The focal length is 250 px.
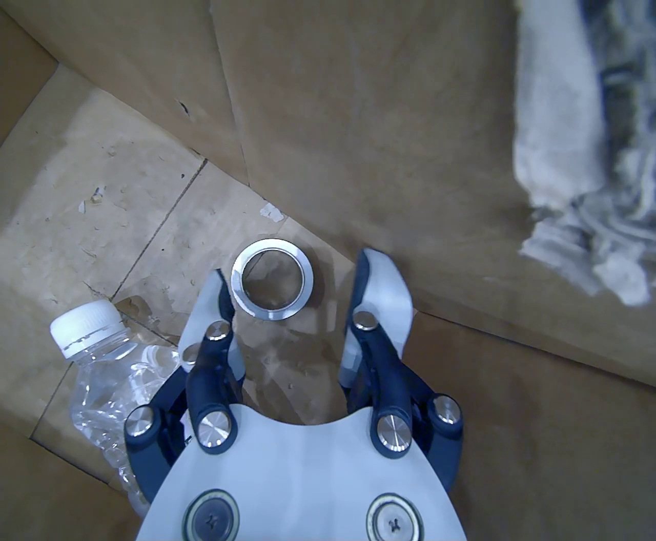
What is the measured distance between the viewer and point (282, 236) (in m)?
0.167

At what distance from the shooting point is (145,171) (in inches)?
6.04

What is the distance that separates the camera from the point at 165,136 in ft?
0.506

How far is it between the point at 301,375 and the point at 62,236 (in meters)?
0.175

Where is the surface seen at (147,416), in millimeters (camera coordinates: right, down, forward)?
(-45, 42, 66)

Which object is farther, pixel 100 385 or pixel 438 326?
pixel 438 326

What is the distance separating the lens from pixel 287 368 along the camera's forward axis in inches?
6.66

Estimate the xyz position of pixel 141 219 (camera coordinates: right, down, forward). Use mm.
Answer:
(-108, -28, 154)

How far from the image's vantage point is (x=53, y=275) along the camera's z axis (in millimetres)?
147

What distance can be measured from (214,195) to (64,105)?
10.9 centimetres

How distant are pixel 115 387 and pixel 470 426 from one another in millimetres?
170

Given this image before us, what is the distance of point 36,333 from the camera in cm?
14.6

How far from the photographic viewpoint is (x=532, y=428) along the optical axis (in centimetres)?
8.6

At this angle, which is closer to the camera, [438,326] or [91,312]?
[91,312]

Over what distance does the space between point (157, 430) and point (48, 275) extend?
15.2 centimetres

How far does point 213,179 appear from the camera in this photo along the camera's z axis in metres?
0.160

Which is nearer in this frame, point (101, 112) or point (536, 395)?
point (536, 395)

